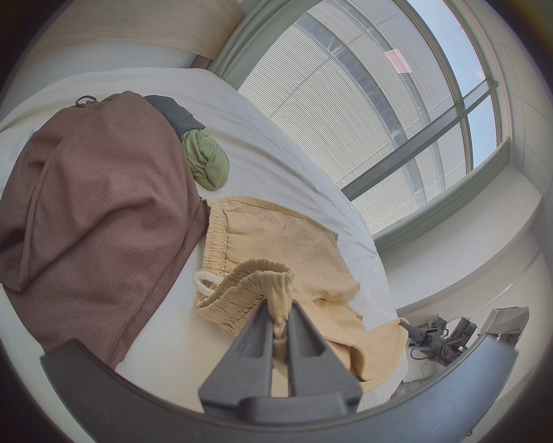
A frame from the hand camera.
From the camera's point of view, is the spot at pixel (402, 174) more than 200 centimeters away?
No

From the camera's point of view, is the spot at pixel (147, 196) more than 20 centimeters away?
No

From the camera's point of view, is the spot at pixel (334, 127) more than 62 centimeters away?
Yes

From the camera's point of view, is the spot at pixel (147, 247) more than 24 centimeters away?
No

From the camera's point of view, is the spot at pixel (282, 253) more than 70 centimeters away?
No

From the camera's point of view, is the spot at pixel (335, 197) more than 50 centimeters away?
Yes

